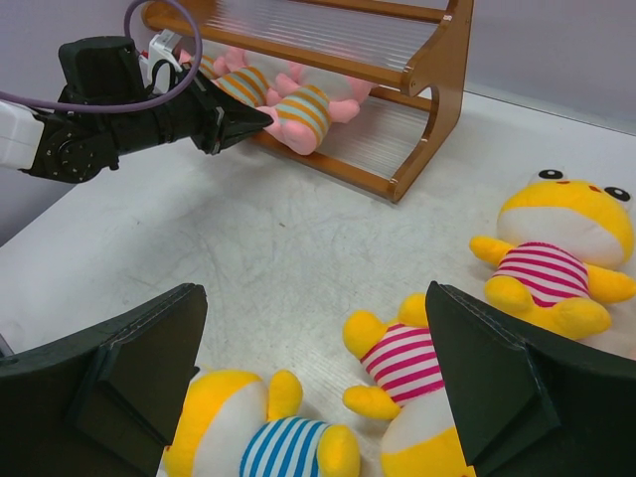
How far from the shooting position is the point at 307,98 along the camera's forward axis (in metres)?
0.54

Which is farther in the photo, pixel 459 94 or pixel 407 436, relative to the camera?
pixel 459 94

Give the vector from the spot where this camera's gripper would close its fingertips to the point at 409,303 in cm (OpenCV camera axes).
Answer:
(8.7, 4.1, 20.1)

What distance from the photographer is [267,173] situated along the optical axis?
0.60m

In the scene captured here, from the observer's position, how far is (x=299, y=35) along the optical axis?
0.52 m

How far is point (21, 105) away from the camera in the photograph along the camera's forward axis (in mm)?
359

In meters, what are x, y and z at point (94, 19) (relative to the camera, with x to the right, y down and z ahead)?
(-0.348, -0.343, 0.609)

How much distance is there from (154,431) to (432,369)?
0.885 ft

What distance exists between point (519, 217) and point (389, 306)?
0.16 meters

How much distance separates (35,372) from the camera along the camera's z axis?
6.3cm

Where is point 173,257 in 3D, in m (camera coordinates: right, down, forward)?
(-0.198, 0.029, 0.544)

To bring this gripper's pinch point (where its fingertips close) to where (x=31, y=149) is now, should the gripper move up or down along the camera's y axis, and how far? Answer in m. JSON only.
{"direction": "up", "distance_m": 0.100}

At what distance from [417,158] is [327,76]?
17.0 cm

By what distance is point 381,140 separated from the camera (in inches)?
23.03

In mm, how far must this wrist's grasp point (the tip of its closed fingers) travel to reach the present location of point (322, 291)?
320

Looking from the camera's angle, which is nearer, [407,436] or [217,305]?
[407,436]

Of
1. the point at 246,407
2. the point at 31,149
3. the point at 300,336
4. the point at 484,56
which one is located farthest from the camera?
the point at 484,56

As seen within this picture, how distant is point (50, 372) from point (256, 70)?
612 millimetres

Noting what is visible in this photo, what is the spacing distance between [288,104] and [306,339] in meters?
0.31

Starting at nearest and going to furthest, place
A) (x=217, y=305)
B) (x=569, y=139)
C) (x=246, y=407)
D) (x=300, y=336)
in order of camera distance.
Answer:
(x=246, y=407)
(x=300, y=336)
(x=217, y=305)
(x=569, y=139)

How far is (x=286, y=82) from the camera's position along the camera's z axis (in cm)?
56.7

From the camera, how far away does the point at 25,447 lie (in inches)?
2.42

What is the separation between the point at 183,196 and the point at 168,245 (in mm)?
93

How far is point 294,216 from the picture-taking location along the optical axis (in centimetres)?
54.1

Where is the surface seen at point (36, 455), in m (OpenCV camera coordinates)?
(-0.046, 0.036, 0.064)

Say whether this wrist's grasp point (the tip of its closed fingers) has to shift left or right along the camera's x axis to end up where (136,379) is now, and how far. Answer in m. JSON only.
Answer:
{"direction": "left", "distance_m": 0.041}
